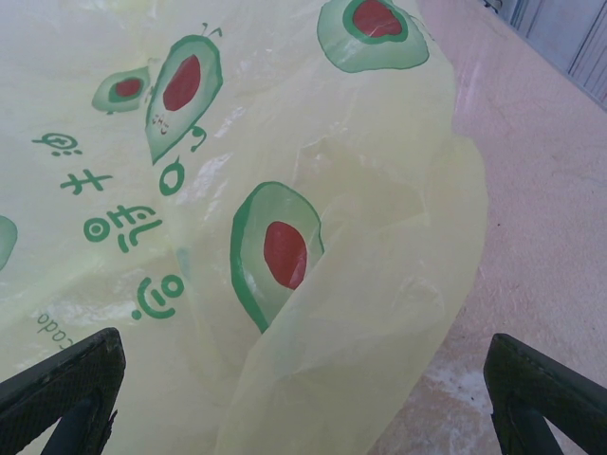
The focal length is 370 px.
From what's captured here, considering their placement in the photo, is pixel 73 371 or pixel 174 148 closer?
pixel 73 371

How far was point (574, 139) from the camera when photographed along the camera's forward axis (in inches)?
8.79

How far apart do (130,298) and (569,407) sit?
0.167m

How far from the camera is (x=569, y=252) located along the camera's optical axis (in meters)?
0.176

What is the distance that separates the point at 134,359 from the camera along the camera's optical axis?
15.7 centimetres

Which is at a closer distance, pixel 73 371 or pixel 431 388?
pixel 73 371

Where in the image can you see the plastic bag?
(285, 237)

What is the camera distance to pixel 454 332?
0.511 ft

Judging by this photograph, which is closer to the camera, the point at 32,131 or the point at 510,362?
the point at 510,362

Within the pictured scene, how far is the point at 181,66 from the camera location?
0.174m

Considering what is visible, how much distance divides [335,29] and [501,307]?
132 mm

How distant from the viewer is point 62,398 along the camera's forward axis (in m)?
0.071

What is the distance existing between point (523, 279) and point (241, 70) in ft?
0.504

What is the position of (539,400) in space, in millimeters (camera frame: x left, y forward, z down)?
(-48, 74, 35)

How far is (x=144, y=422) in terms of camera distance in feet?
0.466

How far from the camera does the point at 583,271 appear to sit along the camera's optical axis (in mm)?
169

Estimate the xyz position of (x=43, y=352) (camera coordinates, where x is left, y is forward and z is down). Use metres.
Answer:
(0.113, 0.162, 0.055)
